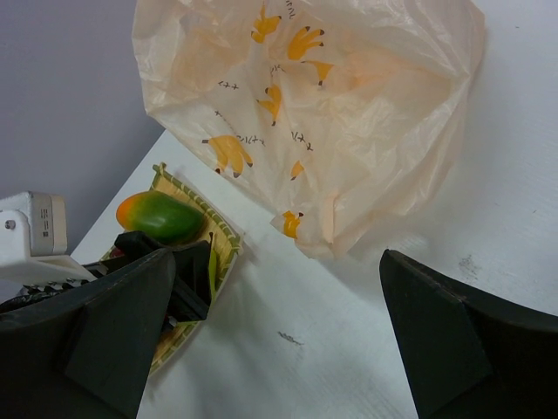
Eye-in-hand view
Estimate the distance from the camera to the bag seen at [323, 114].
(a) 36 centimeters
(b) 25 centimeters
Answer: (a)
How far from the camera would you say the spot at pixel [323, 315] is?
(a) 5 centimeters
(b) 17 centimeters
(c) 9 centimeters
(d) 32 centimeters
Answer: (d)
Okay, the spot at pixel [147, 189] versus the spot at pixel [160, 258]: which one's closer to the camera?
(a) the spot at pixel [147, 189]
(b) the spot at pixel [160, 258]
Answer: (b)
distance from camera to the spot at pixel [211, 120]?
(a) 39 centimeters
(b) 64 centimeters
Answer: (a)
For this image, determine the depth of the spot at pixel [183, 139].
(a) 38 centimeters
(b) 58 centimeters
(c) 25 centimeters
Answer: (a)
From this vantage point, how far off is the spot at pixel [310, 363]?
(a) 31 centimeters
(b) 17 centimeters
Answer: (a)
